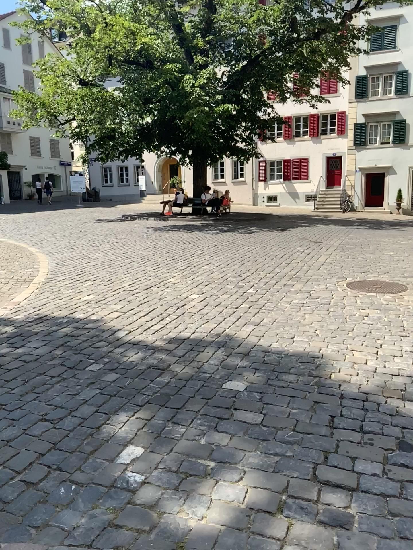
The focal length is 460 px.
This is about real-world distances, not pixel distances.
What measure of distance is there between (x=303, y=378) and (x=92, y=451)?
1.65 m

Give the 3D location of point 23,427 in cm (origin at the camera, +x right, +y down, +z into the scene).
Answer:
(-113, 95, 283)

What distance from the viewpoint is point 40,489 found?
2.27 m

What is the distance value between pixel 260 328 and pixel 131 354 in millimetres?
1327

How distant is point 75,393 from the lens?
129 inches

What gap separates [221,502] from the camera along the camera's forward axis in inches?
84.1

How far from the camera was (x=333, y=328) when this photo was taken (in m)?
4.50

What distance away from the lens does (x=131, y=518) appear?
2.06 metres

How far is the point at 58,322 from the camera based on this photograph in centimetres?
490

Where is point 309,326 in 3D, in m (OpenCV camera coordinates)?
(1.02, 0.53, 4.57)

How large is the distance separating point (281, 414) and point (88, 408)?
1275 mm

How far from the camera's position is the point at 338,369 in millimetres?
3605

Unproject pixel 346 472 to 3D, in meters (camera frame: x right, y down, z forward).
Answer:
(0.71, 1.02, 2.34)

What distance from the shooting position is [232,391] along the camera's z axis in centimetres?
328

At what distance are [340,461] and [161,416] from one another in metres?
1.12

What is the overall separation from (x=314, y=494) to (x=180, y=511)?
2.10 ft

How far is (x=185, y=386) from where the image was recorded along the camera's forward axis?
336 centimetres
